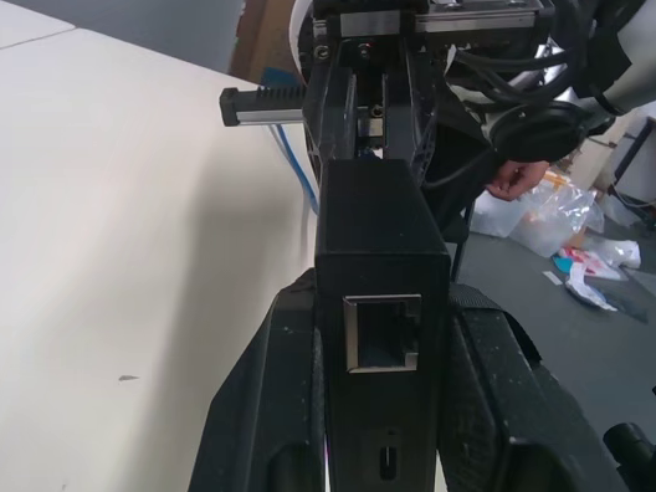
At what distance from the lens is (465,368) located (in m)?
0.068

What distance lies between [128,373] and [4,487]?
0.184 feet

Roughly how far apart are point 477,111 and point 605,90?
78mm

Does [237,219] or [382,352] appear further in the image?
[237,219]

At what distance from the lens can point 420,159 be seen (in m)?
0.135

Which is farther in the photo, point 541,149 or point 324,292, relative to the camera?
point 541,149

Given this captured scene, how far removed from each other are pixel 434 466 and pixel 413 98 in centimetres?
10.3

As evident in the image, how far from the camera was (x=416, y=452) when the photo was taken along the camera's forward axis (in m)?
0.082

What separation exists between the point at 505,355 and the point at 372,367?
0.021 metres

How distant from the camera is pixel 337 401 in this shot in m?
0.080

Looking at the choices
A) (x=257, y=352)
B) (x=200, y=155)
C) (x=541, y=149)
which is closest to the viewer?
(x=257, y=352)

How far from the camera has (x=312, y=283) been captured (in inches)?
3.22

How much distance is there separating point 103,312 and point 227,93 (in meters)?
0.111

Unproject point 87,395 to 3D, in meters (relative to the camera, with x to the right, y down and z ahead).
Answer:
(-0.089, 0.055, 0.180)

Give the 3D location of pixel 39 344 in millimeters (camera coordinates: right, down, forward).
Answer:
(-114, 39, 191)

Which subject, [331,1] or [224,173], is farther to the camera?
[224,173]

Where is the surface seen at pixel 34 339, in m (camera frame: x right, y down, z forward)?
(-0.116, 0.037, 0.193)

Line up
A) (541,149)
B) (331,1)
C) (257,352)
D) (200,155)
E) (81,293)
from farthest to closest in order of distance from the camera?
(200,155) → (541,149) → (81,293) → (331,1) → (257,352)

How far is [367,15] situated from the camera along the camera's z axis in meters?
0.155

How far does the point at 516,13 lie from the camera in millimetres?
158

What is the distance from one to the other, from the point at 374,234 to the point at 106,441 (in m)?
0.142

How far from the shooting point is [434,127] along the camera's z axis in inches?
5.66

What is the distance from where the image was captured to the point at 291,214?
0.355 m
